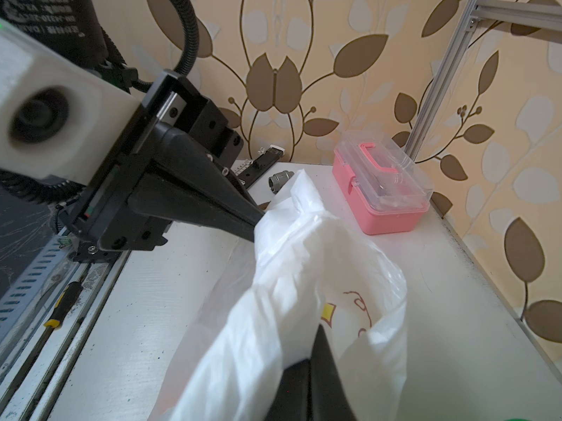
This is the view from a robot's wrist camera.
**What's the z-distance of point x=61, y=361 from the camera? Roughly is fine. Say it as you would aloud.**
thirty-three centimetres

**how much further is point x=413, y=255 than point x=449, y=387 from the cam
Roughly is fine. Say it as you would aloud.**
seventeen centimetres

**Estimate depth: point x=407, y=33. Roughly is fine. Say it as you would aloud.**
fifty-seven centimetres

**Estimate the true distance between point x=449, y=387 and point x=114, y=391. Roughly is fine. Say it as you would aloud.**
forty-five centimetres

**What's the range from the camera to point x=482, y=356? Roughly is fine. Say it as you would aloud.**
thirty-six centimetres

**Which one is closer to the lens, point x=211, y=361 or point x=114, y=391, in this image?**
point x=211, y=361

